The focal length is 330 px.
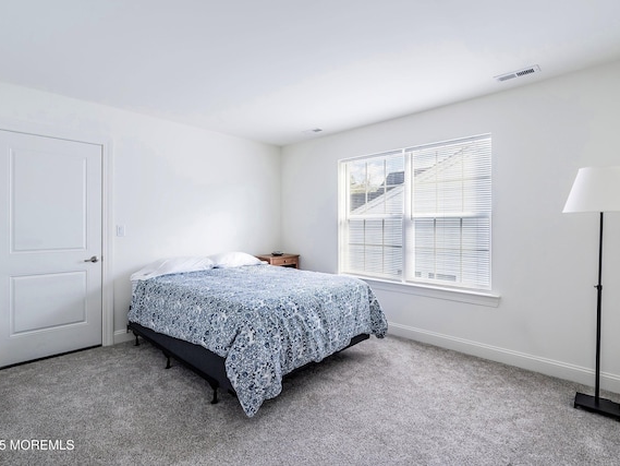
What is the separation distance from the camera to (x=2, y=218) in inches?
114

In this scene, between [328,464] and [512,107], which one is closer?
[328,464]

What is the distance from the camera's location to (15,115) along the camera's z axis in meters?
2.93

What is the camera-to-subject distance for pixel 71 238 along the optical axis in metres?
3.24

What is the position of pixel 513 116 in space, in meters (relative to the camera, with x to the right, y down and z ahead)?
(1.80, -1.03, 2.87)

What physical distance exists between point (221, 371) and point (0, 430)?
4.32 feet

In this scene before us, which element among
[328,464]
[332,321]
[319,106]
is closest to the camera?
[328,464]

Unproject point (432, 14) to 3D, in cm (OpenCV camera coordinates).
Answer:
(72, -128, 192)

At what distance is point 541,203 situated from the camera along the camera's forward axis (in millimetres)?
2743

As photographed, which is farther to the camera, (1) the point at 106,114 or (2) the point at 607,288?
(1) the point at 106,114

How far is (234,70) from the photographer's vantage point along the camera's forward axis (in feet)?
8.56

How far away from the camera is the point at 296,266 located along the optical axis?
188 inches

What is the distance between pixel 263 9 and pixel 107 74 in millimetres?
1615

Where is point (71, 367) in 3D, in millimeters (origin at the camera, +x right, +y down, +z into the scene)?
(-2099, 1182, 2922)

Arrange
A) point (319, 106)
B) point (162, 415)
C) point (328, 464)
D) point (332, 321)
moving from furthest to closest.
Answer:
point (319, 106) → point (332, 321) → point (162, 415) → point (328, 464)

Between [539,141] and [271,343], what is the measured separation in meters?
2.71

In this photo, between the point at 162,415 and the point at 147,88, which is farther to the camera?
the point at 147,88

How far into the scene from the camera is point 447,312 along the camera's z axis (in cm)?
331

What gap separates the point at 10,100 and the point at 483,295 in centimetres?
459

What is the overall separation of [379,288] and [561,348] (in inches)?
69.7

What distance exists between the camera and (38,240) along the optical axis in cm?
307

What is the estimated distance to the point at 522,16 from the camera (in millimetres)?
1918

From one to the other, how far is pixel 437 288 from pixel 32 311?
12.8 feet
